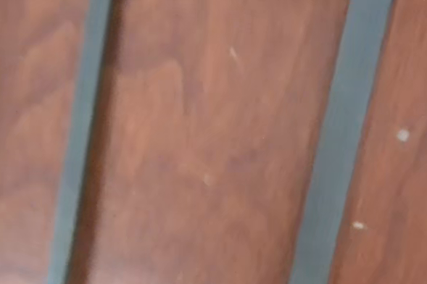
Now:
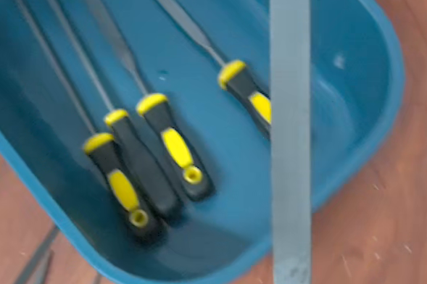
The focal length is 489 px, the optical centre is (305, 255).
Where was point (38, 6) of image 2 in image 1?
out of view
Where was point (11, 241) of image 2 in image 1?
out of view
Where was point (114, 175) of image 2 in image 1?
out of view
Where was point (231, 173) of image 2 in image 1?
out of view
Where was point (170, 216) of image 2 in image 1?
out of view
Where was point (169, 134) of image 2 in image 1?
out of view
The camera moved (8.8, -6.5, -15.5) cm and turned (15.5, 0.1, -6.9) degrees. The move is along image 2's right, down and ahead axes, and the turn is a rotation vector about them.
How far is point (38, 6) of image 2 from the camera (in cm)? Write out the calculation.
Same point in image 1: out of view, so can't triangulate
Depth by eye ≈ 28.3 cm
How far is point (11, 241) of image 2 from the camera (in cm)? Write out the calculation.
Same point in image 1: out of view, so can't triangulate
Depth by eye ≈ 26.2 cm
